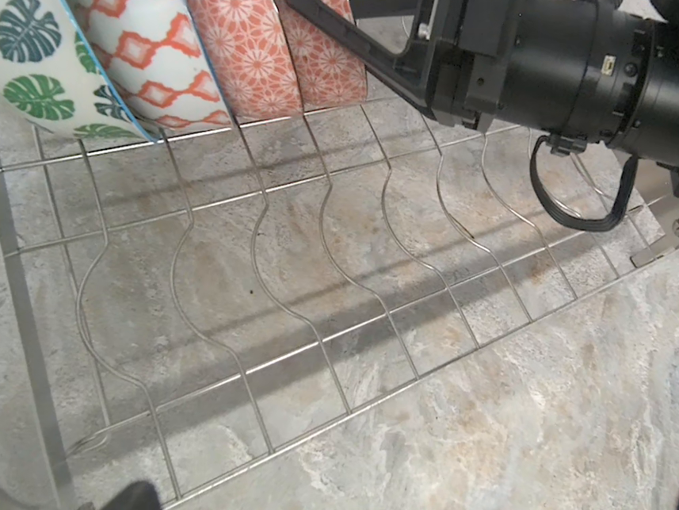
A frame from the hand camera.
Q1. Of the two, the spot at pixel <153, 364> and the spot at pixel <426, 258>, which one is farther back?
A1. Looks like the spot at pixel <426, 258>.

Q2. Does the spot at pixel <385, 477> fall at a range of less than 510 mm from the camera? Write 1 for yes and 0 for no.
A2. 1

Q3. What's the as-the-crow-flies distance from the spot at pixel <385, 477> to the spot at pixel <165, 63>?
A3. It's about 218 mm.

